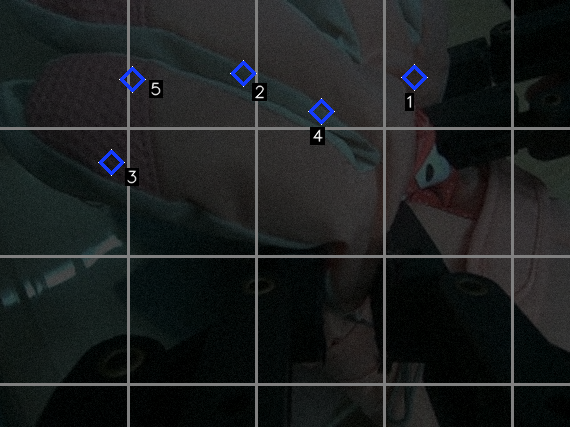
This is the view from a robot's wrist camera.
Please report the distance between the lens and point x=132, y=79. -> 0.071 metres
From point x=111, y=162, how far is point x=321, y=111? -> 0.040 metres
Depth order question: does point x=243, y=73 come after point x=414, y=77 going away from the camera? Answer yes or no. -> no
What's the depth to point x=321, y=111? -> 0.077 metres
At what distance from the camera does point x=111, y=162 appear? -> 0.071 metres
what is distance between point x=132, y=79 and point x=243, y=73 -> 0.020 metres
